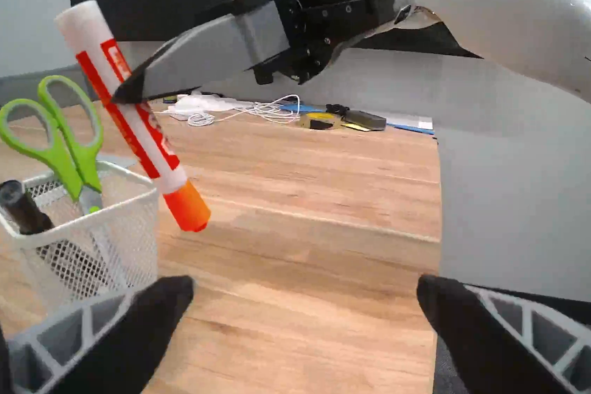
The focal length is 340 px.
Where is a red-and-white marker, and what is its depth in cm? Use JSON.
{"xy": [82, 25], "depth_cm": 12.1}
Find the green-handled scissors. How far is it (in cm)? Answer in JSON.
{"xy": [69, 158], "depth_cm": 24.6}
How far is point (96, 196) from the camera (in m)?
0.254
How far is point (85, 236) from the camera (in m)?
0.187
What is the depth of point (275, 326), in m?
0.266
